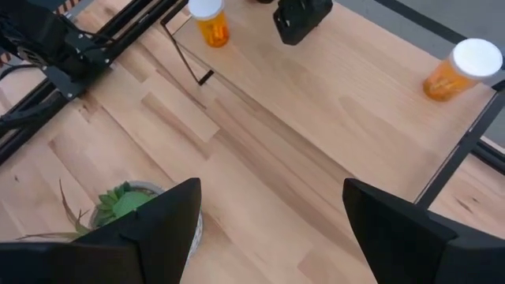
[request] How far forward is the orange bottle at (x=474, y=62), measured from the fingertips along where the gripper points? (Unit: centimeters) A rough figure will do.
[reply] 18
[request] For alignment with the orange bottle at (x=474, y=62), would you move the gripper left or right?
[reply] right
[request] State the up/down offset of the orange bottle at (x=474, y=62) from the gripper's pointing line in the end effector's frame. (Unit: centimeters) A rough figure will do. Positive means down.
[reply] -4
